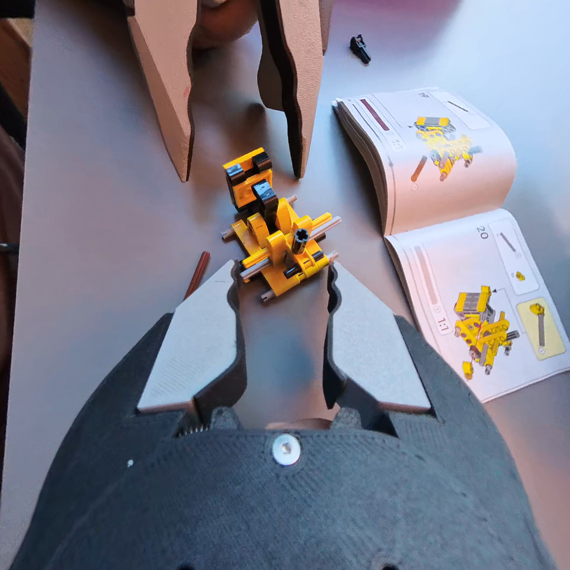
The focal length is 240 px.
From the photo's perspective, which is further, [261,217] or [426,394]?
[261,217]

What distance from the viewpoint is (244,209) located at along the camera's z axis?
0.15 metres

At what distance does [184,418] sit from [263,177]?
0.12 meters

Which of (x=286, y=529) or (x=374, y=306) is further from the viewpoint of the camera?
(x=374, y=306)

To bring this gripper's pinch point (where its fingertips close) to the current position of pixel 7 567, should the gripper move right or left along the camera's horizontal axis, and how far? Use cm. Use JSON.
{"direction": "left", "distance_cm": 12.8}

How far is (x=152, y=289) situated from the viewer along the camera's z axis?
0.14m

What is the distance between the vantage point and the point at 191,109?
0.18 m

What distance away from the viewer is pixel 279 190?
0.17 m

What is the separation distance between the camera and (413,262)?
0.527ft

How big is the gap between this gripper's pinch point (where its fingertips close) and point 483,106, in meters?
0.23

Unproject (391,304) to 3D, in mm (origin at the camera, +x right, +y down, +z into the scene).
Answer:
(71, 13, 160)

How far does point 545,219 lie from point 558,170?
52 millimetres

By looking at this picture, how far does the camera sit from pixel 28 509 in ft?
0.38

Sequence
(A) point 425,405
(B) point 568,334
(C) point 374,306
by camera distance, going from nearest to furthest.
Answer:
(A) point 425,405
(C) point 374,306
(B) point 568,334

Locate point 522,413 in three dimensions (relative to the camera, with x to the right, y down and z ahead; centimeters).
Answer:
(15.1, 8.2, 15.2)

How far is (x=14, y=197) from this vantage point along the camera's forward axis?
0.17m

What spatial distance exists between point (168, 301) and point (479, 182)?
0.22 m

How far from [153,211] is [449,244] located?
0.20m

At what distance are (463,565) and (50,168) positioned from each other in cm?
24.5

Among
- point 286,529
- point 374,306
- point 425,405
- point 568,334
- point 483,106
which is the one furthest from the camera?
point 483,106

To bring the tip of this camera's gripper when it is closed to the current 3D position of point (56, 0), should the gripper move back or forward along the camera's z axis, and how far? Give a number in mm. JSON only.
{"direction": "forward", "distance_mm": 30}

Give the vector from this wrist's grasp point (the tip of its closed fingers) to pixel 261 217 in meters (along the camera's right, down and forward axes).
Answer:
(-0.013, -0.025, -0.014)

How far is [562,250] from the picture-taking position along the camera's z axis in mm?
183

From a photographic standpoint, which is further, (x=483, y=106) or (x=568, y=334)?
(x=483, y=106)

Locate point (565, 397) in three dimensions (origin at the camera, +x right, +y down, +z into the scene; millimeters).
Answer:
(185, 74, 158)

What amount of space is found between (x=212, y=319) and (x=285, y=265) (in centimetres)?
6.7

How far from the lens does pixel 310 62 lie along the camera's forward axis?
0.441 ft
